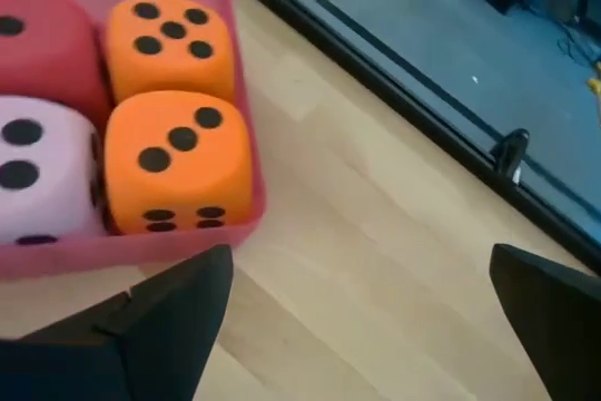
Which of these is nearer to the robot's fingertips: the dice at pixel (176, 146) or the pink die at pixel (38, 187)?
the dice
